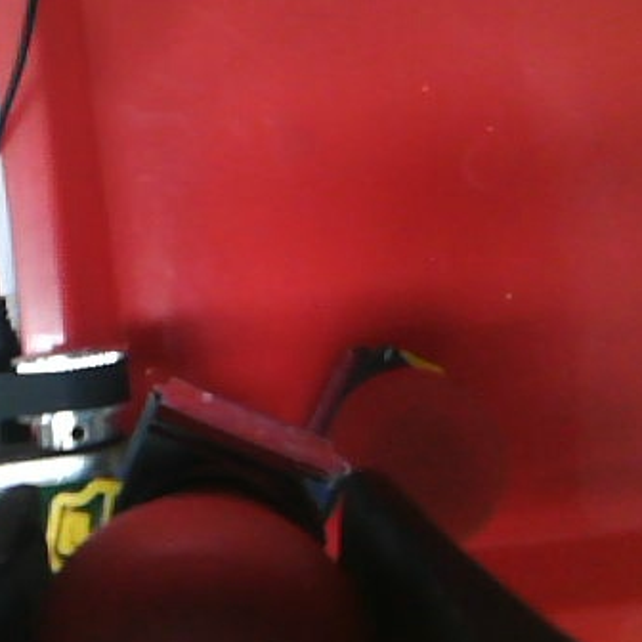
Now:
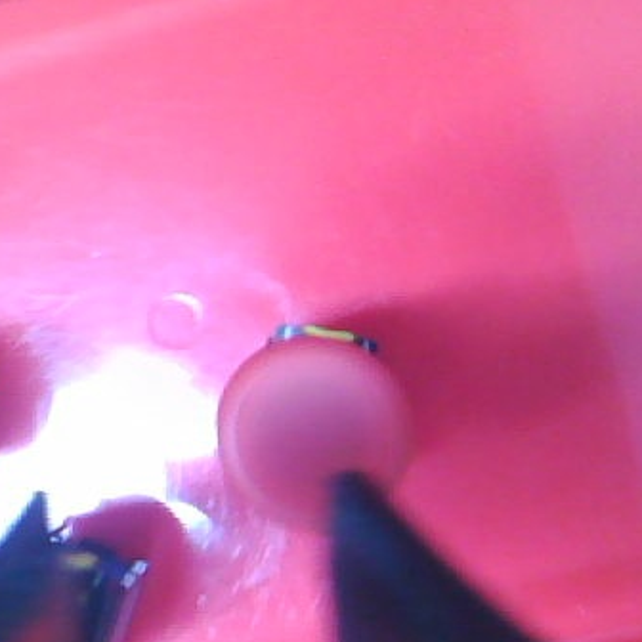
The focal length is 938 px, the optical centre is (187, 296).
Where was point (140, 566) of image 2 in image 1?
hidden
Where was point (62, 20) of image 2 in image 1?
out of view
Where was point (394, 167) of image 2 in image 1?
out of view
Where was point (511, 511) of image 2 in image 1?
out of view
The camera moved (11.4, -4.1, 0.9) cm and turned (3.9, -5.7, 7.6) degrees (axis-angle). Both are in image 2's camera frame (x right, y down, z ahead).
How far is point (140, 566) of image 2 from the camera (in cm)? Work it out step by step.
Same point in image 1: hidden, so can't triangulate
Depth by eye ≈ 25.7 cm
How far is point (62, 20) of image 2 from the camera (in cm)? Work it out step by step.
Same point in image 1: out of view, so can't triangulate
Depth by eye ≈ 26.4 cm
